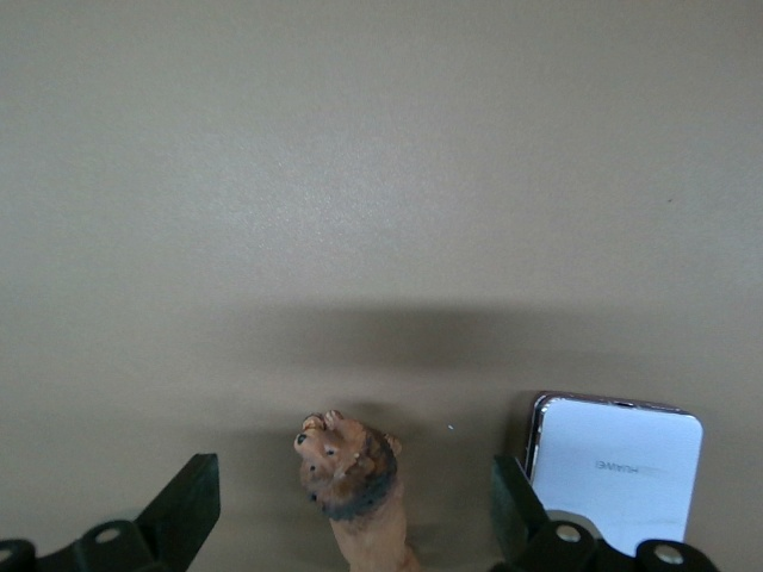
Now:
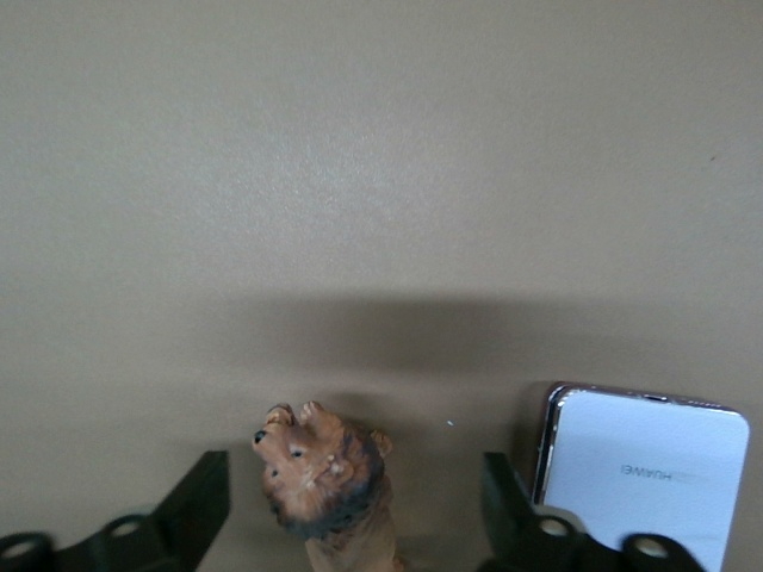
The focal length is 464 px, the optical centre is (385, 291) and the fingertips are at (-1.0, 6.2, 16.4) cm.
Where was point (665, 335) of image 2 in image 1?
[632, 350]
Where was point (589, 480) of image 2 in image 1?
[569, 474]
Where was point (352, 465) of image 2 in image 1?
[373, 461]
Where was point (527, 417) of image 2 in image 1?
[516, 421]
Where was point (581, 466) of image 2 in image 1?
[561, 462]
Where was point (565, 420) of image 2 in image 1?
[548, 423]
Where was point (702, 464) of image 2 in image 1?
[664, 459]
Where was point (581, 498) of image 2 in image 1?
[562, 490]
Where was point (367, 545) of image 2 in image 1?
[384, 527]
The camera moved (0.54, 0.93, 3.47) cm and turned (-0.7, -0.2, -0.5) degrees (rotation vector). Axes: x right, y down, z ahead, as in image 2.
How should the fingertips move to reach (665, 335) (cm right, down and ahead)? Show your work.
Match in image 1: (632, 350)
Lens distortion: small
Corrected for the turn = (632, 350) rotated by (0.7, 0.2, 0.5) degrees = (633, 347)
Parallax in x = 633 - 665 = -32 px
Pixels from centre = 633 - 385 = 248 px
Depth = (focal length * move right - pixels from centre * move ahead) / parallax = (464 * 0.54 - 248 * 3.47) / (-32) = (250.56 - 860.56) / (-32) = -610 / (-32) = 19.1 cm
Right of the camera: about 11.7 cm
Down from the camera: about 1.8 cm
From the fingertips = (right, down, depth) - fingertips = (11.7, 1.8, 19.1) - (-1.0, 6.2, 16.4) = (12.7, -4.4, 2.7) cm
Would the fingertips close on that exact spot? no
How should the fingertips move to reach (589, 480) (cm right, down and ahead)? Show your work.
Match in image 1: (569, 474)
Lens distortion: small
Corrected for the turn = (569, 474) rotated by (0.7, 0.2, 0.5) degrees = (568, 469)
Parallax in x = 568 - 589 = -21 px
Pixels from centre = 568 - 385 = 183 px
Depth = (focal length * move right - pixels from centre * move ahead) / parallax = (464 * 0.54 - 183 * 3.47) / (-21) = (250.56 - 635.01) / (-21) = -384.45 / (-21) = 18.3 cm
Right of the camera: about 8.2 cm
Down from the camera: about 7.6 cm
From the fingertips = (right, down, depth) - fingertips = (8.2, 7.6, 18.3) - (-1.0, 6.2, 16.4) = (9.2, 1.4, 1.9) cm
Would the fingertips close on that exact spot? no
